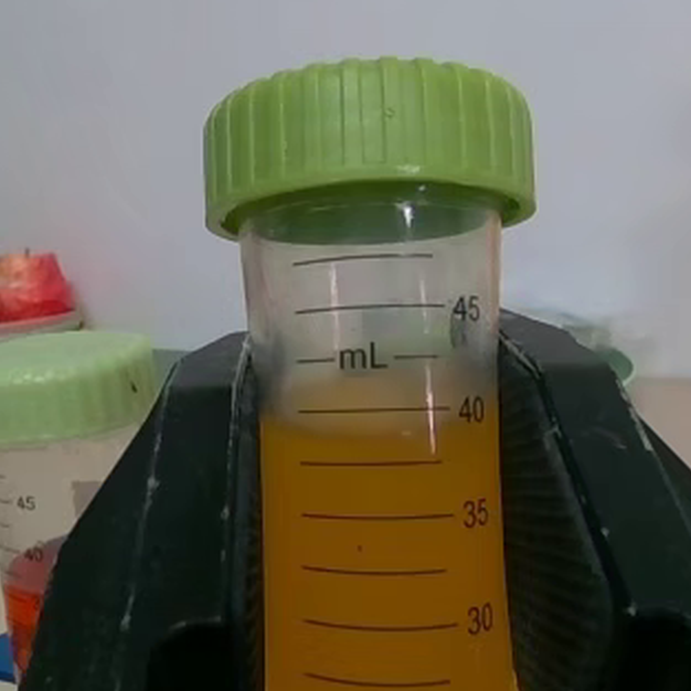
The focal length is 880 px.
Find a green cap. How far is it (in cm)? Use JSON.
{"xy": [358, 120], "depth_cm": 7.7}
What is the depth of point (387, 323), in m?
0.081
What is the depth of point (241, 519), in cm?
6.6
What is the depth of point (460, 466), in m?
0.082
